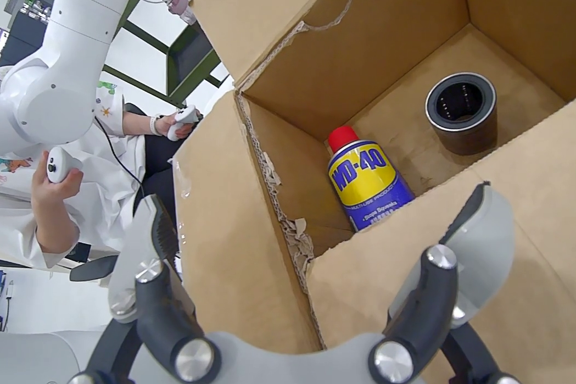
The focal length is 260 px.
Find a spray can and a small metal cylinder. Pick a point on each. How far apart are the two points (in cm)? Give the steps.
Spray can: pixel (370, 189), depth ~ 24.2 cm
Small metal cylinder: pixel (460, 105), depth ~ 22.9 cm
Offset in the image plane ~ 11.0 cm
Depth offset = 24.2 - 22.9 = 1.3 cm
Straight-line distance = sqrt(offset in the image plane**2 + depth offset**2) = sqrt(11.0**2 + 1.3**2) = 11.1 cm
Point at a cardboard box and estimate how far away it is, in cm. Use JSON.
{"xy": [336, 12], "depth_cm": 22.3}
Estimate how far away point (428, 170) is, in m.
0.278
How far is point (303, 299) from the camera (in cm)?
16.0
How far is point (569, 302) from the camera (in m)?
0.085
